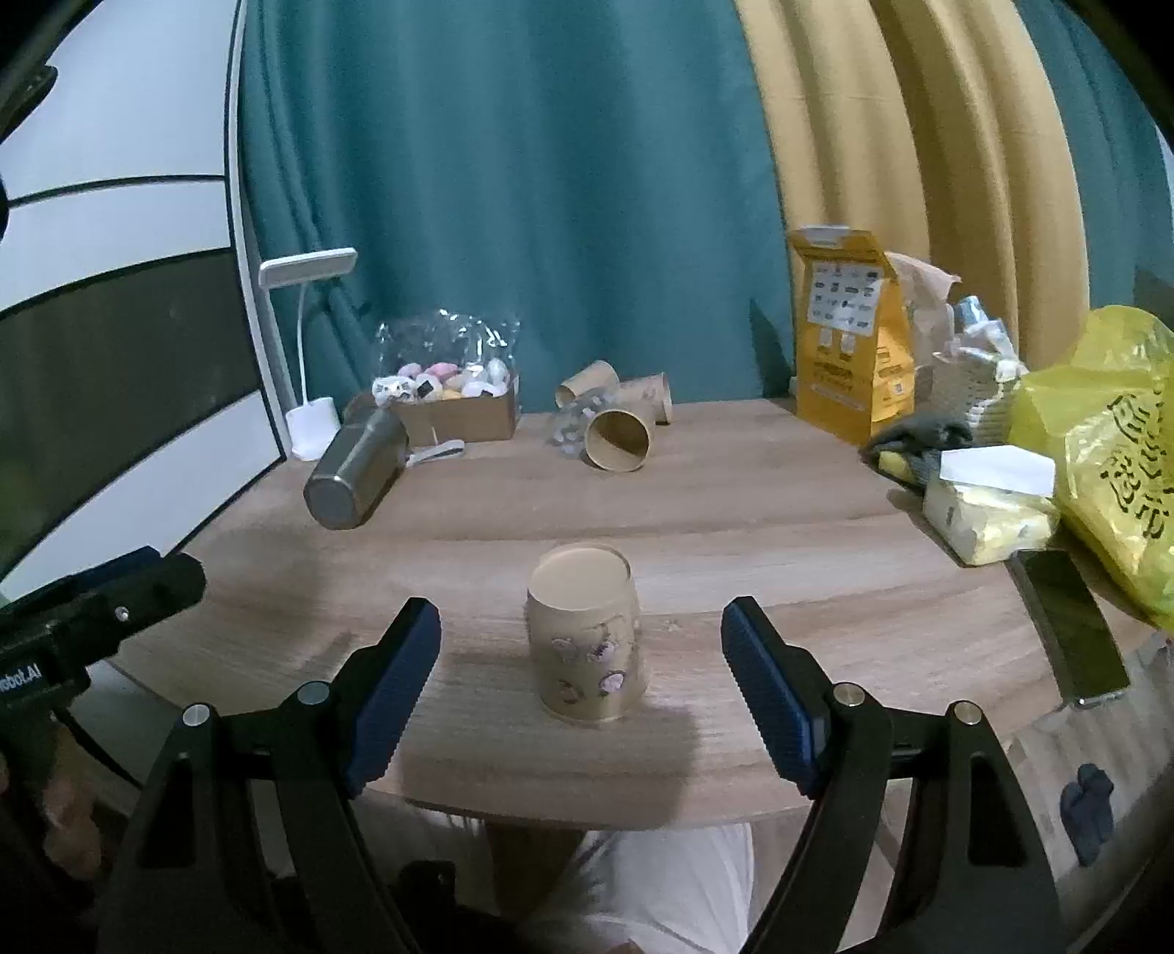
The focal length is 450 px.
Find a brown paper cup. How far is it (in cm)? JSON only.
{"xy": [580, 597], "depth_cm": 21.1}
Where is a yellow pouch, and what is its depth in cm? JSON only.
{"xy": [853, 352], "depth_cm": 44.2}
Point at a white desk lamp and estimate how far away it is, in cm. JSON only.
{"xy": [312, 422], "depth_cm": 64.6}
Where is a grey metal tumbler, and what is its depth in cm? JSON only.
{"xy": [365, 455], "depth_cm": 45.6}
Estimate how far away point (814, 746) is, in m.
0.062
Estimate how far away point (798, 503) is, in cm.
39.9
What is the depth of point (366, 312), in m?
0.648
